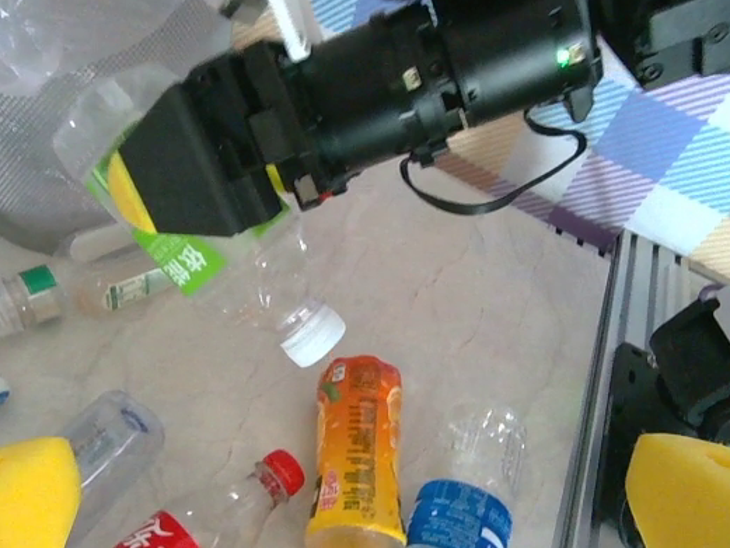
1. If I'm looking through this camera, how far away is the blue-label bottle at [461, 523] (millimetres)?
Approximately 341mm
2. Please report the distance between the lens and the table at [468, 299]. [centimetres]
Approximately 56.4cm
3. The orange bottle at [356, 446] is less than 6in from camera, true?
No
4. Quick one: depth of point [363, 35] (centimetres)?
Approximately 20.8cm
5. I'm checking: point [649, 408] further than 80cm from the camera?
No
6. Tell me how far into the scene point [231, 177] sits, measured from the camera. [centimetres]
Approximately 20.1cm
